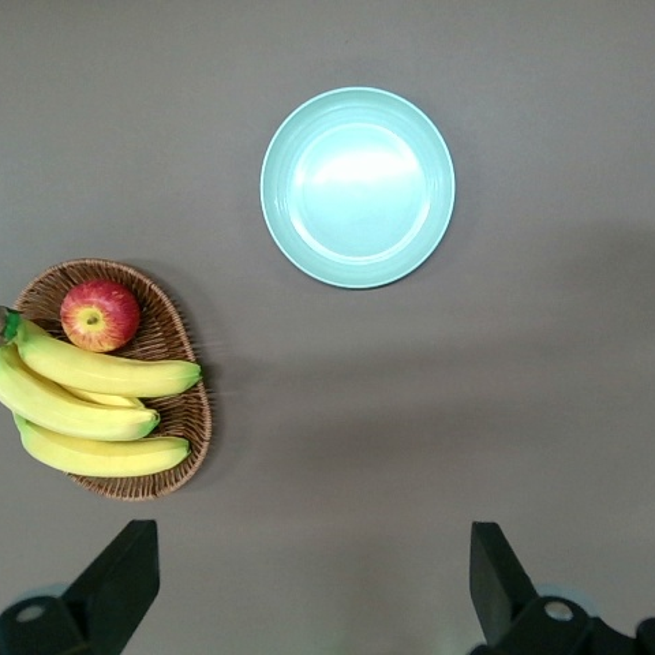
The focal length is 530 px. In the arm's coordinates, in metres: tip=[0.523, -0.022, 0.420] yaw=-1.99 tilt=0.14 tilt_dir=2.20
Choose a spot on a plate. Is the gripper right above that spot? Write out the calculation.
Plate: pixel (359, 171)
Going straight down, the gripper lands at: (367, 309)
Gap right in the image ≈ -0.006 m
Gap up in the image ≈ 0.145 m
Image right, in the arm's axes = (cos(yaw), sin(yaw)) = (cos(-1.99), sin(-1.99)) = (-0.407, -0.913)
Image up, in the arm's axes = (-sin(yaw), cos(yaw)) = (0.913, -0.407)
Move = gap right · image right + gap up · image up = -0.006 · (-0.407, -0.913) + 0.145 · (0.913, -0.407) = (0.135, -0.054) m
New position = tip + move = (0.523, -0.022) + (0.135, -0.054) = (0.658, -0.076) m
Distance to move = √(0.135² + (-0.054)²) = 0.145 m
Lined up (within 0.02 m)? 0.145 ≥ 0.02, so no
